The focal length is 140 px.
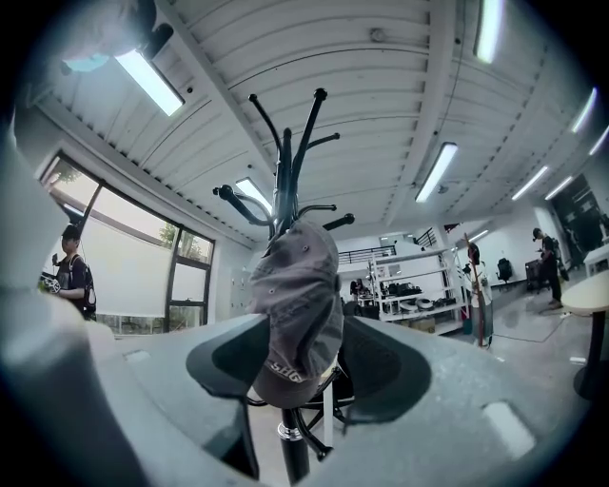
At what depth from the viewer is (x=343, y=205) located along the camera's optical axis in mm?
2720

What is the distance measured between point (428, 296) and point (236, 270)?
14.613 ft

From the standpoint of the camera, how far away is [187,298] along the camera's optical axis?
226.4cm

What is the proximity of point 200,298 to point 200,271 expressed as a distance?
0.575 m

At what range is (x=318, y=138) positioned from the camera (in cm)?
141.8

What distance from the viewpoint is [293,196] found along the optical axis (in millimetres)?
251

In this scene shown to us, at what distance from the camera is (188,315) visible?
222.4 cm

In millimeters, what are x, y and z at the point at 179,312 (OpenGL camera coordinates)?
(-2421, -1266, -2039)

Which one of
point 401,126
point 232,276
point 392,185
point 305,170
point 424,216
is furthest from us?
point 424,216

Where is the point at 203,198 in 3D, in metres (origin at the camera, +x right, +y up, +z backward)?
(-1.847, 0.856, -2.159)

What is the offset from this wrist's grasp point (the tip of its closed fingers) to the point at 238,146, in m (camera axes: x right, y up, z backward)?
(-0.806, 1.239, -1.303)

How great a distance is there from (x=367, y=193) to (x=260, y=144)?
1.916 metres

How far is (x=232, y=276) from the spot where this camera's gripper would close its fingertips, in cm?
305.4

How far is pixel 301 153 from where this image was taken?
0.705ft

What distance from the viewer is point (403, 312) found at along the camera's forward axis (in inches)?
98.78

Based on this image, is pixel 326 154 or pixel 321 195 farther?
pixel 321 195

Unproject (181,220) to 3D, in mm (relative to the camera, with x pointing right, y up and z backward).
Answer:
(-2376, 493, -2179)

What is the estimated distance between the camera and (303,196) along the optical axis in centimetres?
241.7

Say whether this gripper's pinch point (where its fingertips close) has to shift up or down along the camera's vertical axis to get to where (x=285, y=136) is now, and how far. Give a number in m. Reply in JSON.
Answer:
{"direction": "up", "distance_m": 0.394}

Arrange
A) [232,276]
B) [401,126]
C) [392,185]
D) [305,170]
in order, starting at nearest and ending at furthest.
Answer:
[401,126] < [305,170] < [392,185] < [232,276]

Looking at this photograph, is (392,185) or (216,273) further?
(216,273)

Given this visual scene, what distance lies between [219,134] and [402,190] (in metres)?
2.736

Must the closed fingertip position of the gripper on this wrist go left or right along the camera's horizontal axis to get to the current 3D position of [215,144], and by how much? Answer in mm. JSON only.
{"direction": "left", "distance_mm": 1071}

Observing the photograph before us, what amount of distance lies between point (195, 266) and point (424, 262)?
21.339 ft

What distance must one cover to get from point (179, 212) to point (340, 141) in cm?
285.7

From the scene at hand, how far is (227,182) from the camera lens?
1.912 meters
